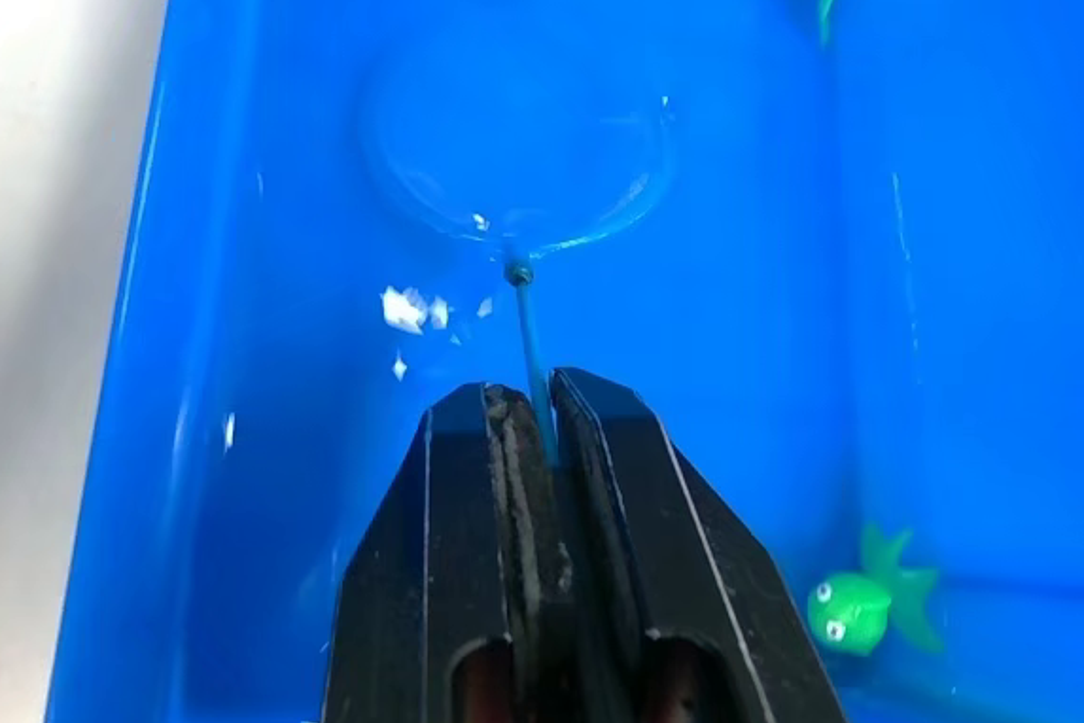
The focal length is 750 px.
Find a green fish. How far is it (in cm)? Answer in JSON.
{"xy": [850, 608], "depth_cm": 15.3}
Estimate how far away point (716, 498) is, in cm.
6.6
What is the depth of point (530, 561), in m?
0.064
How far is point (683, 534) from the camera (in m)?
0.062
